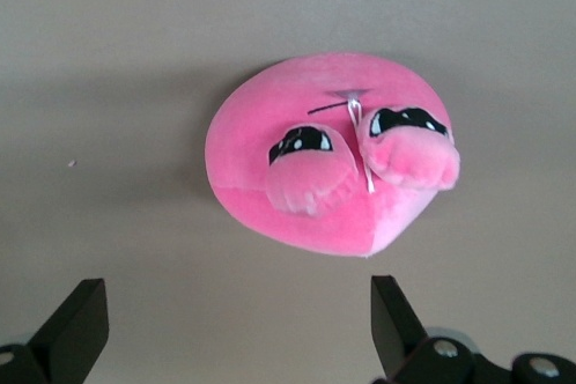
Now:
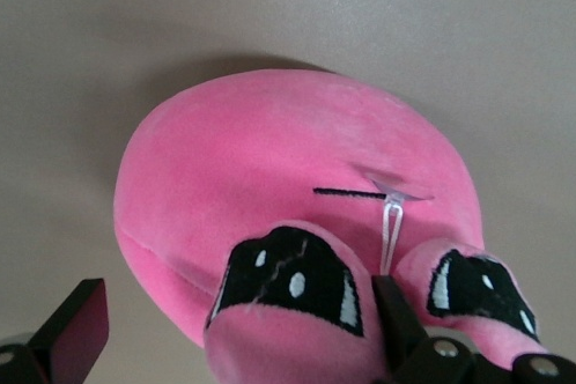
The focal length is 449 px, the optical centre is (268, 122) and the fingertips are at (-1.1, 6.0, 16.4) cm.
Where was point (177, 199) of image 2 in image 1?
[238, 149]
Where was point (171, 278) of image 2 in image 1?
[251, 195]
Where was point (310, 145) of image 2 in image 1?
[299, 92]
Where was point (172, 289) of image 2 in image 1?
[254, 202]
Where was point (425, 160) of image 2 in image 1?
[376, 77]
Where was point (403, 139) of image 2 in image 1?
[358, 71]
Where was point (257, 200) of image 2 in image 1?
[278, 130]
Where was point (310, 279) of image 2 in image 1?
[304, 140]
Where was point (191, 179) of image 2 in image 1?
[241, 136]
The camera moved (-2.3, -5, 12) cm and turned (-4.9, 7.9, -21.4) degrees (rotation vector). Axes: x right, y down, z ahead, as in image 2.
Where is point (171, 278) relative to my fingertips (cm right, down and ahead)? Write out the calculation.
Match in image 1: (251, 195)
Lens distortion: small
Without the rotation = (251, 195) rotated by (4.9, -7.9, 21.4) degrees = (171, 135)
Disparity in y = 135 - 278 = -143 px
Pixels from centre = 135 - 122 = 13 px
Depth = (focal length × move down - pixels from centre × move ahead) / disparity = (449 × (-5) - 13 × 12) / (-143) = (-2245 - 156) / (-143) = -2401 / (-143) = 16.8 cm
Right of the camera = (x - centre x) × depth / focal length = (171 - 268) × 16.8 / 449 = -3.6 cm
Down from the camera = (y - centre y) × depth / focal length = (278 - 122) × 16.8 / 449 = 5.8 cm
From the fingertips = (right, down, depth) - fingertips = (-3.6, 5.8, 16.8) - (-1.1, 6.0, 16.4) = (-2.5, -0.2, 0.4) cm
Between the fingers? maybe
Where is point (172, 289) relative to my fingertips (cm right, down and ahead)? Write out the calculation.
Match in image 1: (254, 202)
Lens distortion: small
Without the rotation = (254, 202) rotated by (4.9, -7.9, 21.4) degrees = (172, 143)
Disparity in y = 143 - 289 = -146 px
Pixels from centre = 143 - 122 = 21 px
Depth = (focal length × move down - pixels from centre × move ahead) / disparity = (449 × (-5) - 21 × 12) / (-146) = (-2245 - 252) / (-146) = -2497 / (-146) = 17.1 cm
Right of the camera = (x - centre x) × depth / focal length = (172 - 268) × 17.1 / 449 = -3.7 cm
Down from the camera = (y - centre y) × depth / focal length = (289 - 122) × 17.1 / 449 = 6.4 cm
From the fingertips = (right, down, depth) - fingertips = (-3.7, 6.4, 17.1) - (-1.1, 6.0, 16.4) = (-2.6, 0.4, 0.7) cm
Between the fingers? maybe
